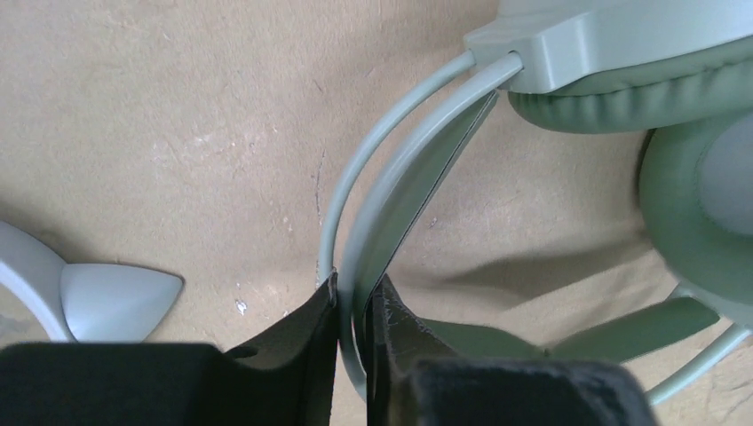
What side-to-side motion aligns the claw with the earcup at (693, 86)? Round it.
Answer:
right: 3 in
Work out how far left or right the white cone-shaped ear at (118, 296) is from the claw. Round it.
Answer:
left: 5 in
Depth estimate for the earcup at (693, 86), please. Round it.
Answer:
4 in
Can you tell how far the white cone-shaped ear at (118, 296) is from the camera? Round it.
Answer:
7 in
